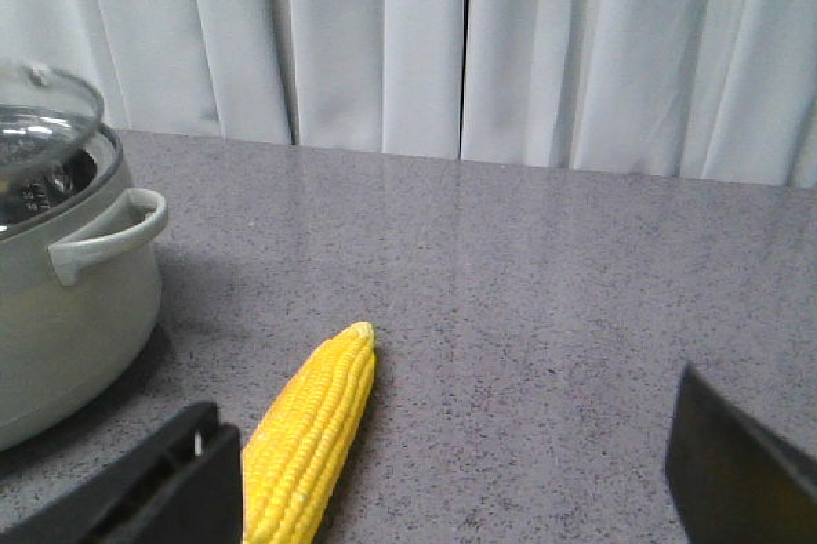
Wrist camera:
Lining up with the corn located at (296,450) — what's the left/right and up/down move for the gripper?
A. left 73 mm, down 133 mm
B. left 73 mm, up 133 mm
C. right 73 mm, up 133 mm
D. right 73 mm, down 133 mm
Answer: A
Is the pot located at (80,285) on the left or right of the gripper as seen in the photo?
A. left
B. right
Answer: A
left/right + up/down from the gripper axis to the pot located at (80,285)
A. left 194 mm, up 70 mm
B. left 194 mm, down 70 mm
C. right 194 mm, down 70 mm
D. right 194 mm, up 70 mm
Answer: B
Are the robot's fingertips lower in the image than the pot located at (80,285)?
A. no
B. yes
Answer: B
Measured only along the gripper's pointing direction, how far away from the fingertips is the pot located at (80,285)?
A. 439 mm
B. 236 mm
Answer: B
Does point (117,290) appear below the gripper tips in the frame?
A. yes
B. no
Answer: B
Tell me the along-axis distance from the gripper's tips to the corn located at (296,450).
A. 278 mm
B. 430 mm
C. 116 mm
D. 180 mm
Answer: D
